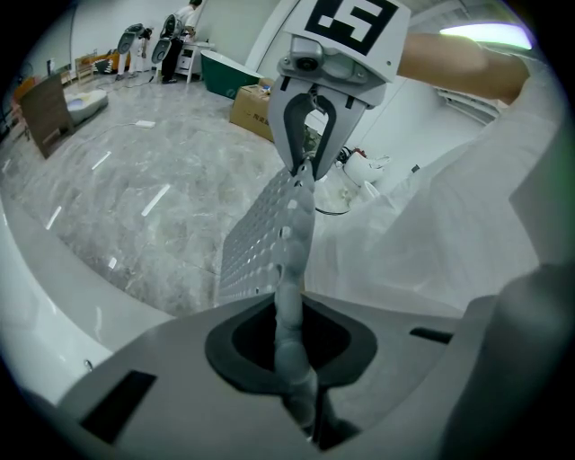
the surface at (270, 156) observed depth: 1445 mm.
the surface at (192, 154) depth: 976 mm.
depth of the surface at (167, 256): 625 mm.
the surface at (385, 175) observed depth: 2088 mm.
closer to viewer the surface at (197, 118) vs the surface at (200, 235): The surface at (200, 235).
distance the surface at (385, 175) to the surface at (199, 223): 2894 mm.
measured depth of the surface at (199, 223): 799 mm.
